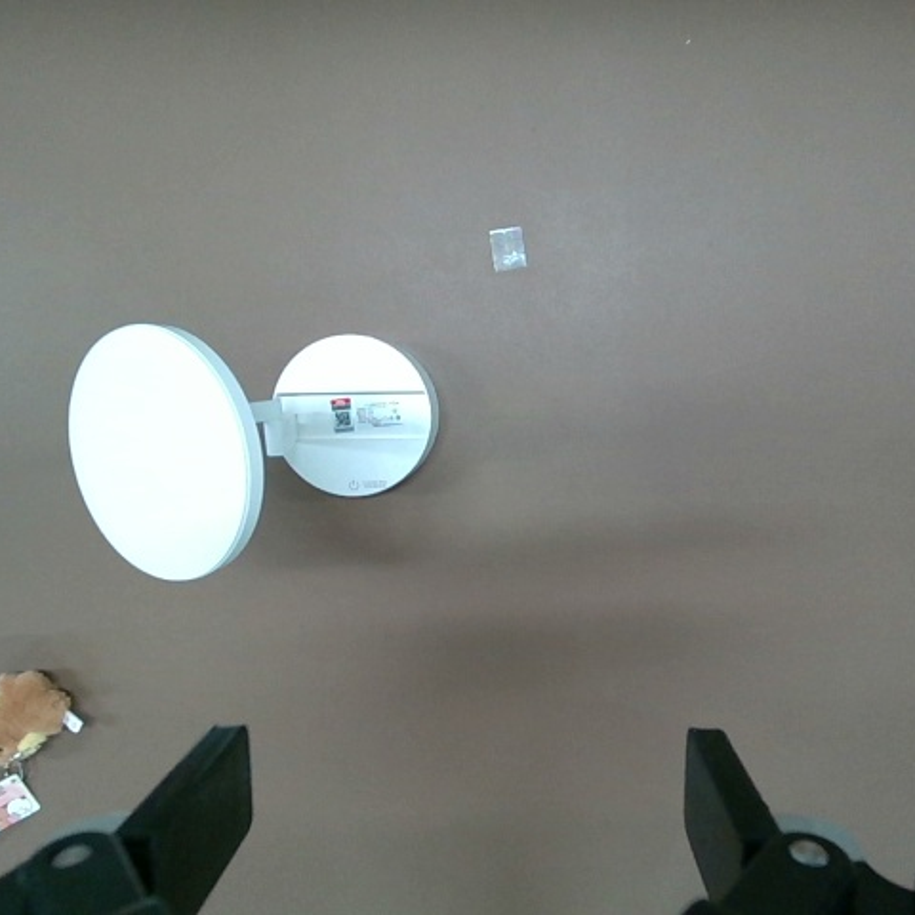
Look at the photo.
How would you describe where the white round-based stand at pixel 164,437 is, relative to the fingers, on all three gripper axes? Roughly is fine. Answer: left: 15 centimeters; up: 6 centimeters; forward: 17 centimeters
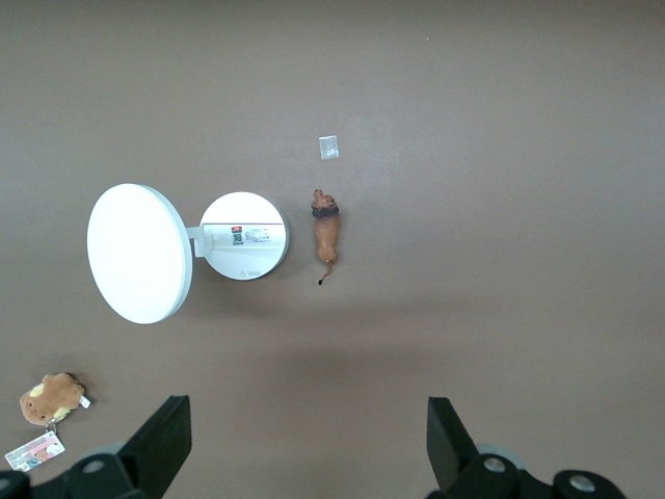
How would you describe where the white round-based stand at pixel 139,250 is, relative to the fingers, on all three gripper axes? Roughly is fine. Answer: left: 15 centimeters; up: 5 centimeters; forward: 17 centimeters
